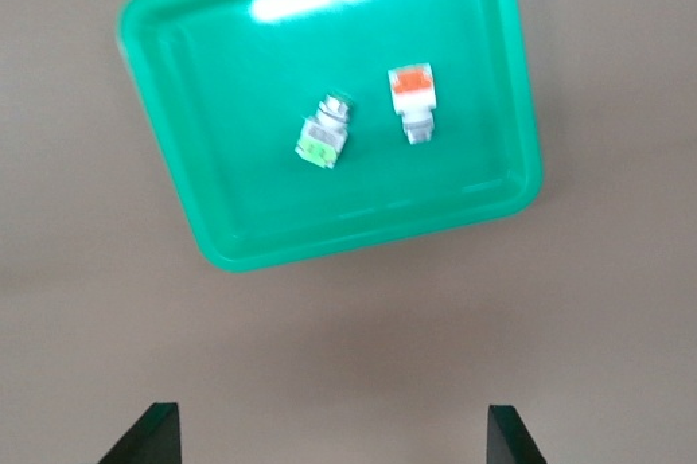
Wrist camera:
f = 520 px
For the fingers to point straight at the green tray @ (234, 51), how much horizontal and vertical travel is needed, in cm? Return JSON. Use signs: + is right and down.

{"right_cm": -11.2, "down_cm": -18.7}

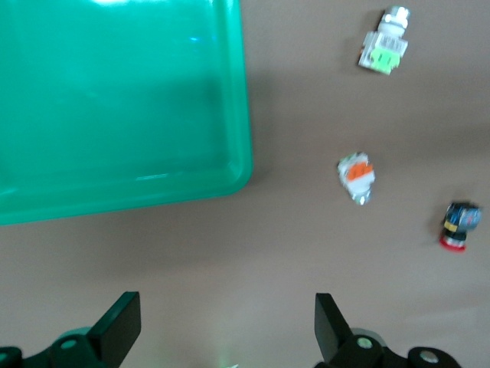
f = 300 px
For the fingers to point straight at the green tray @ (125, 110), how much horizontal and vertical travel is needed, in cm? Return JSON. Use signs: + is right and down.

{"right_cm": -12.6, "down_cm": -13.2}

